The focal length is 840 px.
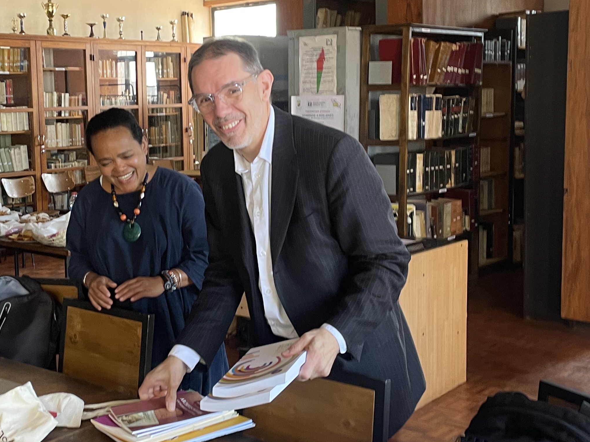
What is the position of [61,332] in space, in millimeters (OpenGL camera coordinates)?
(-872, -415, -3074)

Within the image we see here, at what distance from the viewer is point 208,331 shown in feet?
7.39

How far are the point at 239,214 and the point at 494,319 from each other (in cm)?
468

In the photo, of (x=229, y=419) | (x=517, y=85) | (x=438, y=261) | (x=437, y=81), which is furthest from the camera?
(x=517, y=85)

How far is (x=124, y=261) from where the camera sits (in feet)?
10.2

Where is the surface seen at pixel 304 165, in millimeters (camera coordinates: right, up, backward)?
(23, 142, -2140)

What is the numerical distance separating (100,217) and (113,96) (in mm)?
7425

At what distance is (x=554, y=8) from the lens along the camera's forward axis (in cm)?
925

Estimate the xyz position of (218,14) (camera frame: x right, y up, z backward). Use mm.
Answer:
(-1147, 3076, -12356)

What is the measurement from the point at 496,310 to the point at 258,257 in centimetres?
492

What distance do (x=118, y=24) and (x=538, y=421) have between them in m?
9.78

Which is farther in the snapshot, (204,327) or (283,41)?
(283,41)

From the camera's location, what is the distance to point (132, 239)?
120 inches

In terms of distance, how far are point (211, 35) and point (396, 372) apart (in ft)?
34.6

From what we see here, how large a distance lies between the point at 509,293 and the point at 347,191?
5.67 metres

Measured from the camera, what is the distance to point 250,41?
7129 millimetres

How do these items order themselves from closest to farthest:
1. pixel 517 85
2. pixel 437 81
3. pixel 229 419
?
pixel 229 419
pixel 437 81
pixel 517 85

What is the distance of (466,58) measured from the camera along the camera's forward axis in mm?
7353

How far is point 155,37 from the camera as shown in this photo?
11.4 metres

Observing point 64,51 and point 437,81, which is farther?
point 64,51

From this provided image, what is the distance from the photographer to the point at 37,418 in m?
2.07

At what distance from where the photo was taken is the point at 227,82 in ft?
6.65
